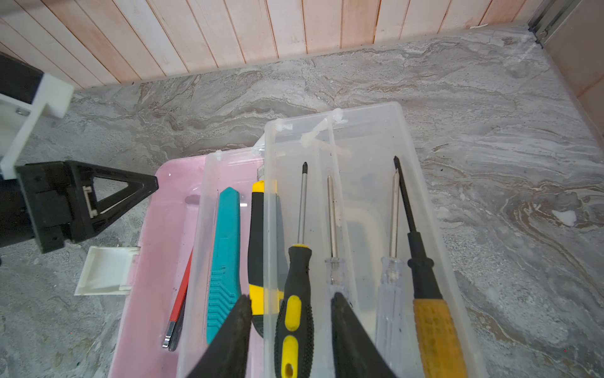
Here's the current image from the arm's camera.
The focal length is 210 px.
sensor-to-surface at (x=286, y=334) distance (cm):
13
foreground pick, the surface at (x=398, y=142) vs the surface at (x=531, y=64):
surface at (x=398, y=142)
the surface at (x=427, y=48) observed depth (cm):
38
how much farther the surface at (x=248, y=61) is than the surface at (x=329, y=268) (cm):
33
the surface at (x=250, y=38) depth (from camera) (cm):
44
